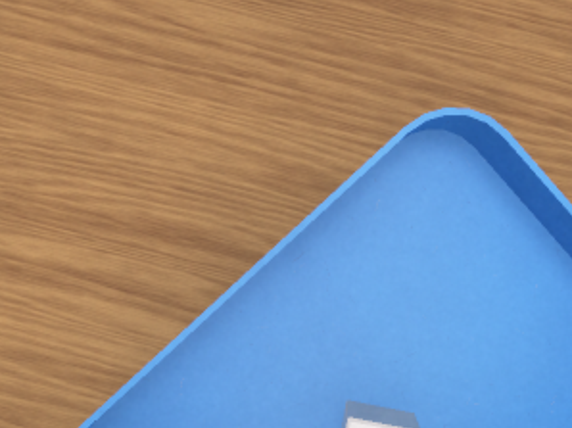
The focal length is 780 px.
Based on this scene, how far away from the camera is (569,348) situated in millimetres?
281

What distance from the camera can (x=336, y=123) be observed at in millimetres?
288

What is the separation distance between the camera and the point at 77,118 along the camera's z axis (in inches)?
11.56

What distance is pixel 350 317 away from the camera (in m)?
0.286

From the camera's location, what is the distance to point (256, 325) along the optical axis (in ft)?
0.944

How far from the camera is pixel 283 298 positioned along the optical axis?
287 millimetres

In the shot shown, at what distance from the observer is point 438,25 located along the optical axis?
0.937 feet

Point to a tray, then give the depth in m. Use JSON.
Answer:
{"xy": [400, 325], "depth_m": 0.285}

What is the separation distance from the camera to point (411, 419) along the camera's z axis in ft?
0.898
